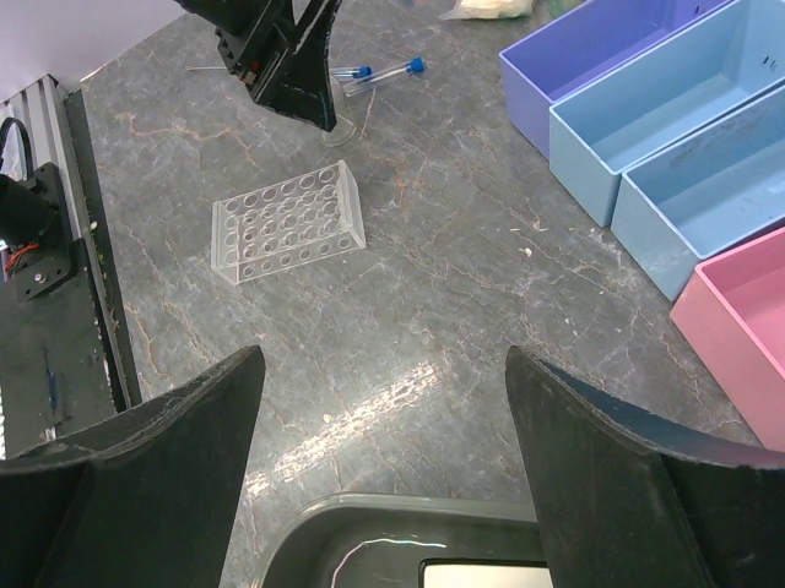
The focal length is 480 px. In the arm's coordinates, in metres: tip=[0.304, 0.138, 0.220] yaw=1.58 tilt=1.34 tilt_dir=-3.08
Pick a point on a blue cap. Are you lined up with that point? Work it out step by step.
Blue cap: at (415, 66)
Going straight down, the gripper lands at: (463, 457)
Gap right in the picture ≈ -0.016 m
Gap up in the picture ≈ 0.382 m
Picture right, in the arm's axes = (cos(yaw), sin(yaw)) = (cos(1.58), sin(1.58)) = (-0.009, 1.000)
Picture up, in the arm's axes = (-sin(yaw), cos(yaw)) = (-1.000, -0.009)
Move = gap right × picture right + gap up × picture up = -0.016 × (-0.009, 1.000) + 0.382 × (-1.000, -0.009) = (-0.382, -0.019) m
Target = tip + move = (0.304, 0.138) + (-0.382, -0.019) = (-0.078, 0.119) m
Length of the move = √((-0.382)² + (-0.019)²) = 0.382 m
Lined up (within 0.02 m)? 0.382 ≥ 0.02, so no
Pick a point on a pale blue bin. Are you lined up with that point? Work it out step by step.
Pale blue bin: at (709, 192)
Going straight down, the gripper lands at: (463, 457)
Gap right in the picture ≈ 0.198 m
Gap up in the picture ≈ 0.174 m
Picture right, in the arm's axes = (cos(yaw), sin(yaw)) = (cos(1.58), sin(1.58)) = (-0.009, 1.000)
Picture up, in the arm's axes = (-sin(yaw), cos(yaw)) = (-1.000, -0.009)
Move = gap right × picture right + gap up × picture up = 0.198 × (-0.009, 1.000) + 0.174 × (-1.000, -0.009) = (-0.176, 0.196) m
Target = tip + move = (0.304, 0.138) + (-0.176, 0.196) = (0.128, 0.334) m
Length of the move = √((-0.176)² + 0.196²) = 0.263 m
Lined up (within 0.02 m)? 0.263 ≥ 0.02, so no
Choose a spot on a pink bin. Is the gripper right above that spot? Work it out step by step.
Pink bin: at (729, 312)
Going straight down, the gripper lands at: (463, 457)
Gap right in the picture ≈ 0.155 m
Gap up in the picture ≈ 0.055 m
Picture right, in the arm's axes = (cos(yaw), sin(yaw)) = (cos(1.58), sin(1.58)) = (-0.009, 1.000)
Picture up, in the arm's axes = (-sin(yaw), cos(yaw)) = (-1.000, -0.009)
Move = gap right × picture right + gap up × picture up = 0.155 × (-0.009, 1.000) + 0.055 × (-1.000, -0.009) = (-0.056, 0.155) m
Target = tip + move = (0.304, 0.138) + (-0.056, 0.155) = (0.248, 0.293) m
Length of the move = √((-0.056)² + 0.155²) = 0.165 m
Lined up (within 0.02 m)? 0.165 ≥ 0.02, so no
